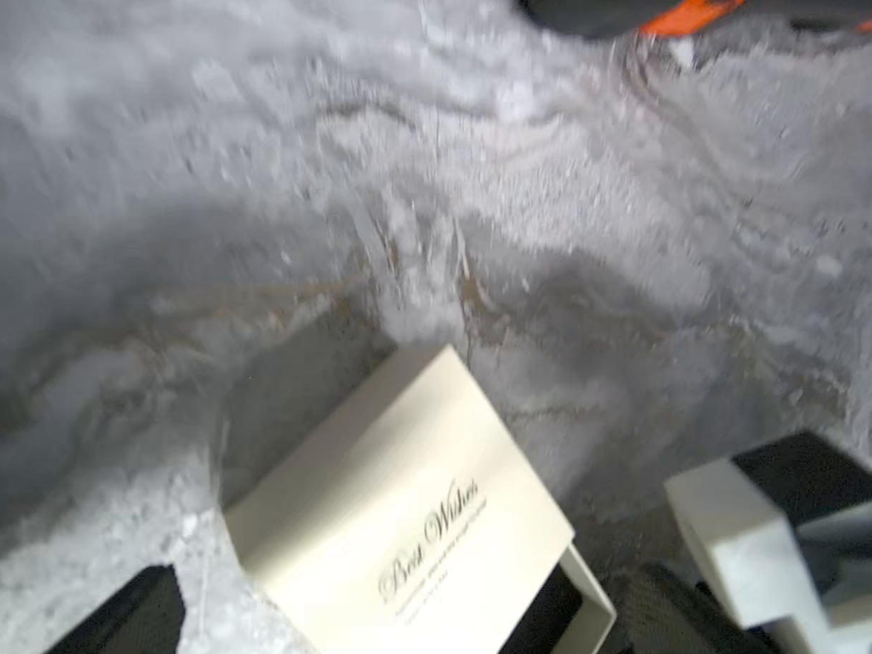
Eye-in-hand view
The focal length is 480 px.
Q: how far is the box seen at column 401, row 535 away from the gripper tips
A: 4.0 centimetres
